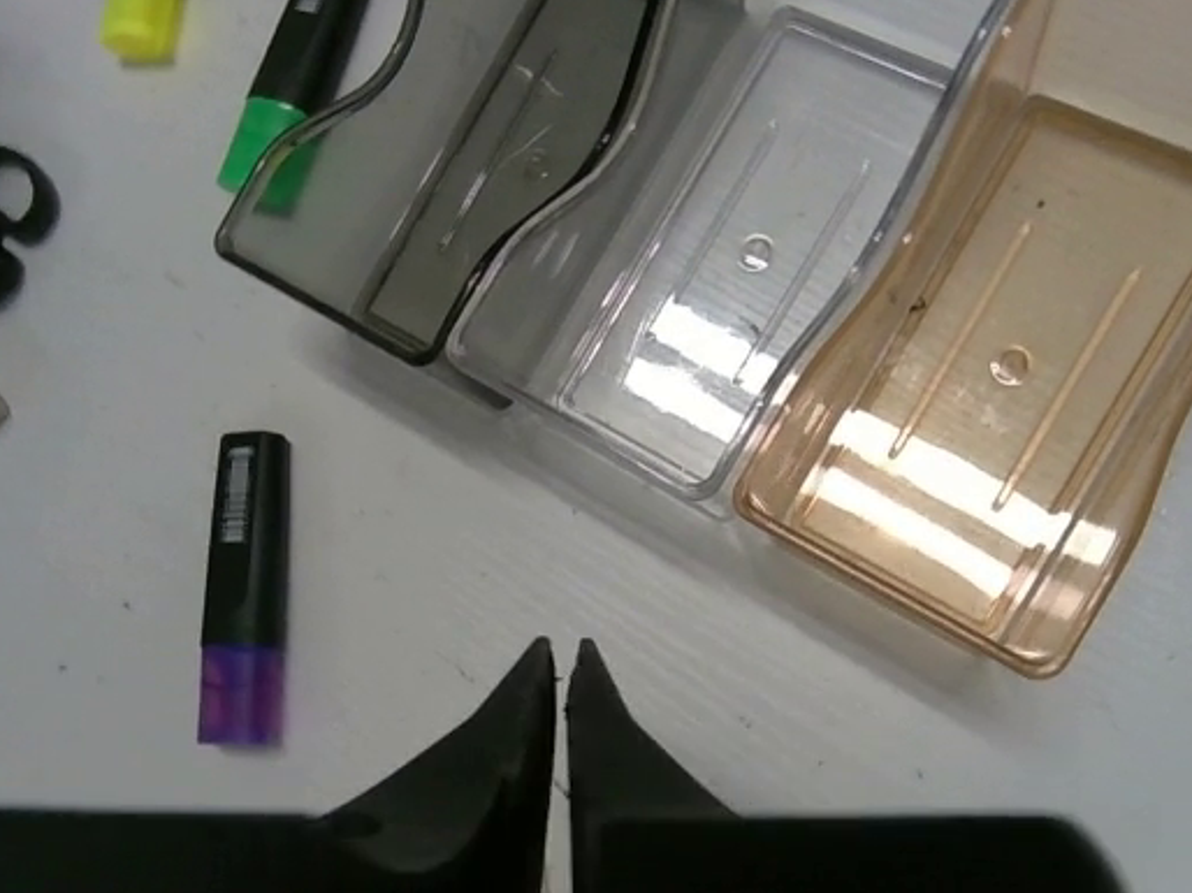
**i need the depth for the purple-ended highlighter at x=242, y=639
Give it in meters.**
0.296 m.

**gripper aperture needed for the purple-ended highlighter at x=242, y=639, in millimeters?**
26 mm.

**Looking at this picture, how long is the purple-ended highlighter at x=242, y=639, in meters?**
0.104 m.

